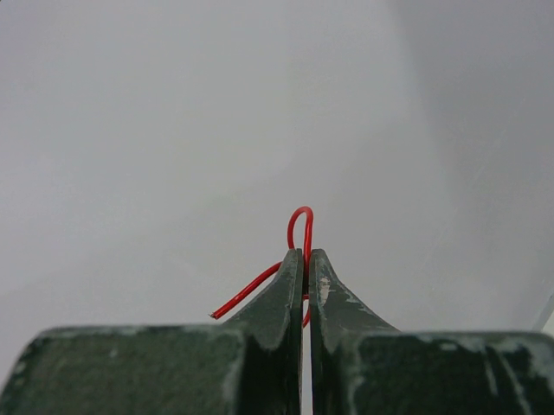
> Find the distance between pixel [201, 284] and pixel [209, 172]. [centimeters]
15.9 centimeters
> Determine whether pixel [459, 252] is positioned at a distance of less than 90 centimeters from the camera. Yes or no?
yes
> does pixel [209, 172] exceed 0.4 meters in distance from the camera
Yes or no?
yes
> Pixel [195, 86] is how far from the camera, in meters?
0.529 meters
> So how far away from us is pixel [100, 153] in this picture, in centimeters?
51.7 centimeters
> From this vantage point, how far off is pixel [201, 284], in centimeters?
54.4 centimeters
